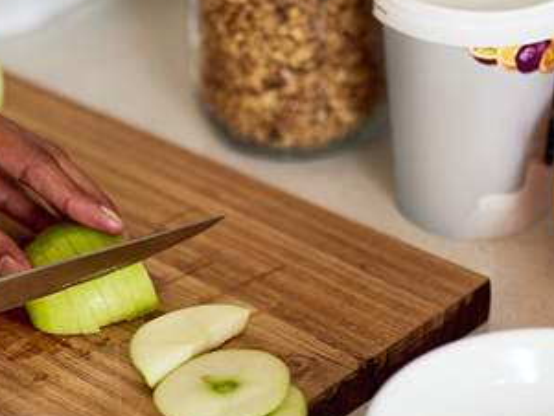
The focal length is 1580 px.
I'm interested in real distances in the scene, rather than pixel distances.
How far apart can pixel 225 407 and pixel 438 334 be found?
15 cm

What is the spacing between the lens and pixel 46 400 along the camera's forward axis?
83cm

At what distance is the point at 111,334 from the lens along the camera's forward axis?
34.7 inches

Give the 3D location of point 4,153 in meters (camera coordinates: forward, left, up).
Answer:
(0.94, 0.16, 0.03)

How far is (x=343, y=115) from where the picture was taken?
1.07 metres

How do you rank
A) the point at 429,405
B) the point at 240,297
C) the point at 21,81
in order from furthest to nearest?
the point at 21,81, the point at 240,297, the point at 429,405

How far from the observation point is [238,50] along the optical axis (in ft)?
3.42

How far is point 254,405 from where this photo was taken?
31.6 inches

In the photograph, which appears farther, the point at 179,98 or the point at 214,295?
the point at 179,98

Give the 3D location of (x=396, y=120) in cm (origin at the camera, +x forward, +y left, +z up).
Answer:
(100, -8, 5)

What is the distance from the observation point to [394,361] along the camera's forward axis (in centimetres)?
87

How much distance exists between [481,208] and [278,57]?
0.17 meters

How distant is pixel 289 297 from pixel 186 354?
0.29 ft

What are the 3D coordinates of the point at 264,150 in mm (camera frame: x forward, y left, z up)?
(1082, 9, 39)

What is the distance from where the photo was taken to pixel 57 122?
3.61 feet

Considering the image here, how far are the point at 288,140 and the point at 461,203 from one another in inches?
5.6

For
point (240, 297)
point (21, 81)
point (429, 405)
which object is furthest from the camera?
point (21, 81)

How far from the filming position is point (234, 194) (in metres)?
1.01

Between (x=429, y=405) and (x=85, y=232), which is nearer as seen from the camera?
(x=429, y=405)

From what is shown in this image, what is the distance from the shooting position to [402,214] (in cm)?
103

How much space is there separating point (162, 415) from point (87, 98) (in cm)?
41

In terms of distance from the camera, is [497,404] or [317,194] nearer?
[497,404]

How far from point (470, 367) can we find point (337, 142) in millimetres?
354
